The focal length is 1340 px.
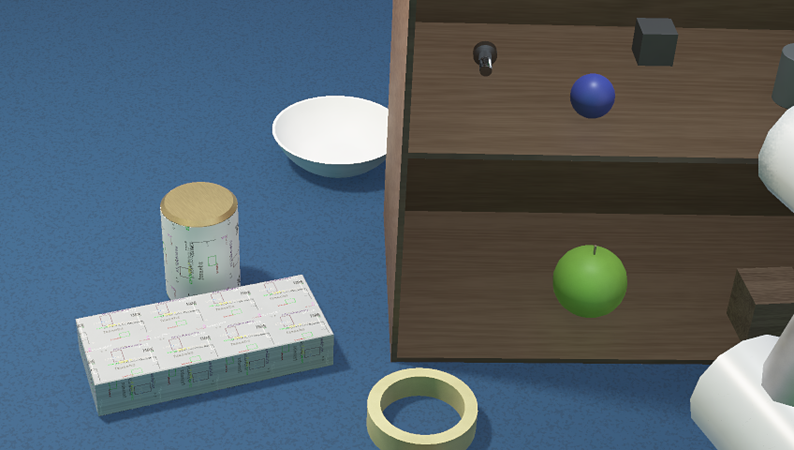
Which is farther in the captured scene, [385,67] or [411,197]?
[385,67]

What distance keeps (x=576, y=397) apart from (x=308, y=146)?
49.4 cm

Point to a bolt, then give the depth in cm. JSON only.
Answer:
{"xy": [485, 56], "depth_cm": 124.8}

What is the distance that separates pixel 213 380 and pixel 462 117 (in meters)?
0.33

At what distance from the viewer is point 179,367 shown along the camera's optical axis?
119.9 cm

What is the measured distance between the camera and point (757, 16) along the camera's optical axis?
134.8cm

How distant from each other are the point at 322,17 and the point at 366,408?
2.581 feet

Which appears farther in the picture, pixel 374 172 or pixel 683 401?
pixel 374 172

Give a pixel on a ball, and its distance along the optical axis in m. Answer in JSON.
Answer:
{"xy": [592, 96], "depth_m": 1.171}

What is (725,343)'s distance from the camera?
1.31m

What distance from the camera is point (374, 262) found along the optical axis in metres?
1.40

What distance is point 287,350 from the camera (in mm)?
1234

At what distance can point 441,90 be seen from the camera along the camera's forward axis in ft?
4.03

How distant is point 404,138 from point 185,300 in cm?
29.2

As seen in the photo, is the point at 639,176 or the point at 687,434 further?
the point at 639,176

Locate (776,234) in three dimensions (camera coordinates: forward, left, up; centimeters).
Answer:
(146.3, -41.6, -1.1)

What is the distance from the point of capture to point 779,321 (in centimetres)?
128.5

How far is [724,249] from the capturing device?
143.6cm

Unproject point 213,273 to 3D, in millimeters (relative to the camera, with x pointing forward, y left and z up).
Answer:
(1295, 177, -47)
